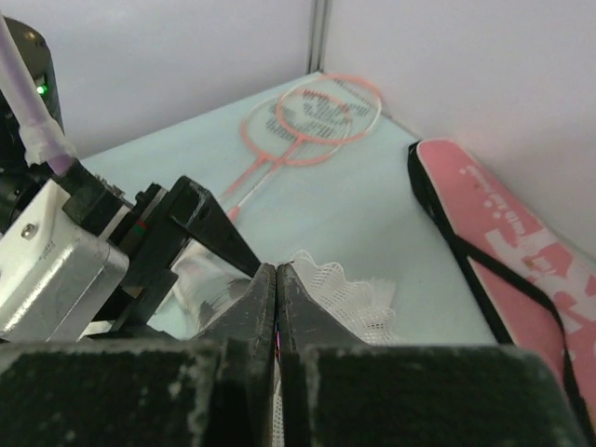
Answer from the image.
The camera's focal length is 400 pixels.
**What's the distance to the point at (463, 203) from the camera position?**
66.1 cm

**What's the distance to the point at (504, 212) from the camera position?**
64.8 cm

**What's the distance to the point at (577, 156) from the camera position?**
60.4 cm

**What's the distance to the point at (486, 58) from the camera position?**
64.6 cm

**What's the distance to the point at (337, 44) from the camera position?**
88.8 cm

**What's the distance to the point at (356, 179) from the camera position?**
71.0 cm

